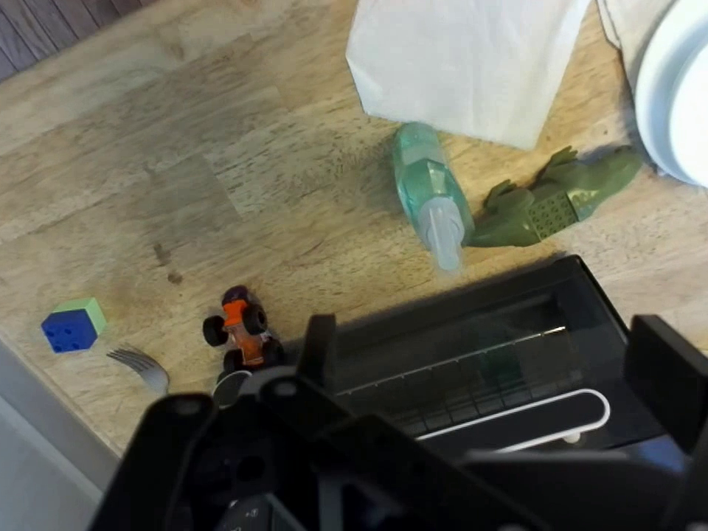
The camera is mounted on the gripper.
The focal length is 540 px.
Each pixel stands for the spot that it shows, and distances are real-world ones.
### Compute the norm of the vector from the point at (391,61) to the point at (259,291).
9.4 inches.

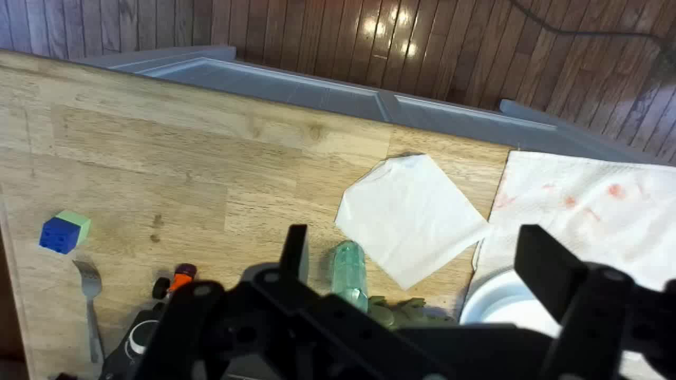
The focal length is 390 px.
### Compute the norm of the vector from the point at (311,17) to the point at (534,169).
39.7 inches.

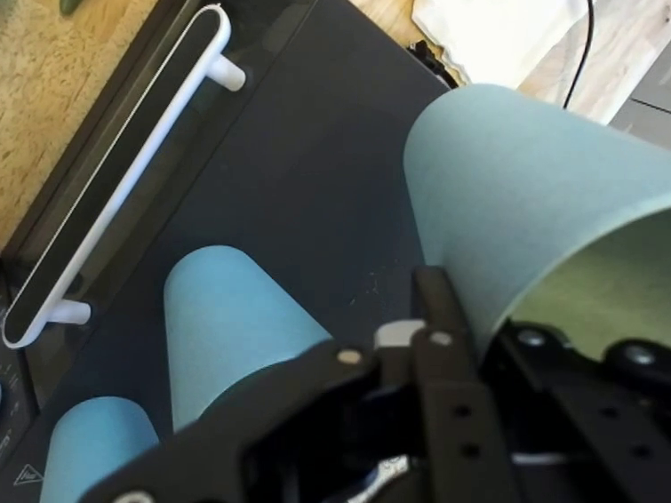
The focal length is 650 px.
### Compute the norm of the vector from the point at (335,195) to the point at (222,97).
3.3 inches.

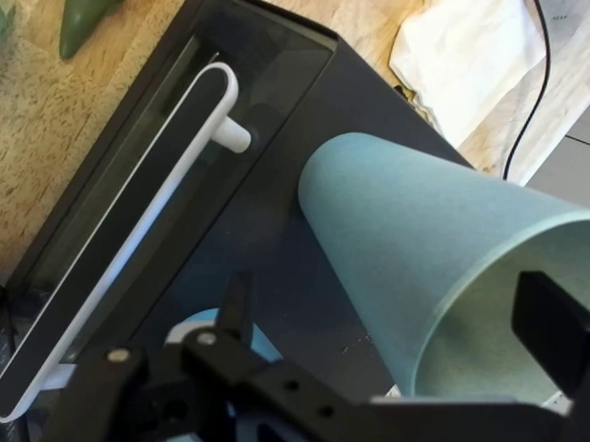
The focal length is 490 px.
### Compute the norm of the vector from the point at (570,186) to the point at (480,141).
45.7 inches.

